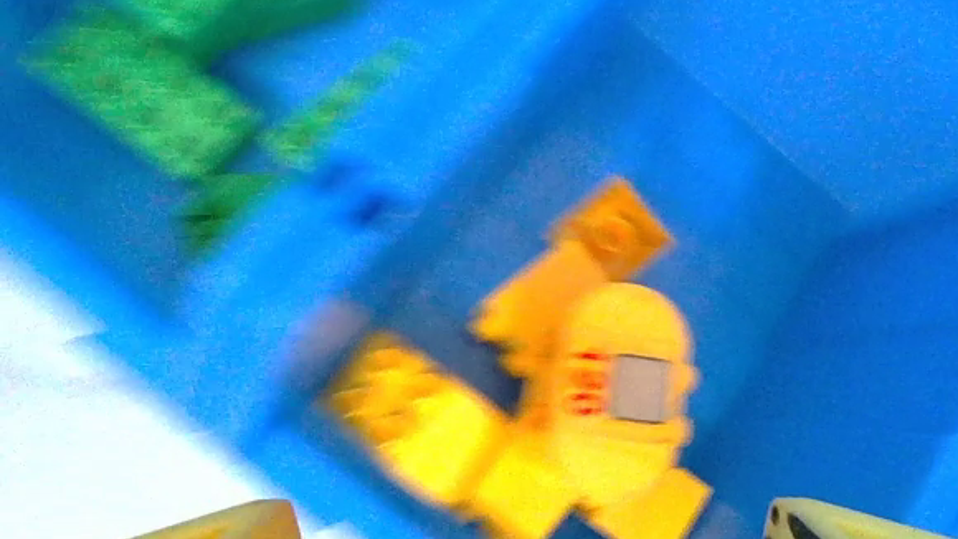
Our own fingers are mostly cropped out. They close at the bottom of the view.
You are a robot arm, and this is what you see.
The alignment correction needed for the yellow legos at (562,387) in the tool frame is 1.0 cm to the right and 3.2 cm down.
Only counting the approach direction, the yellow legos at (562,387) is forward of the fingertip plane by 8.3 cm.
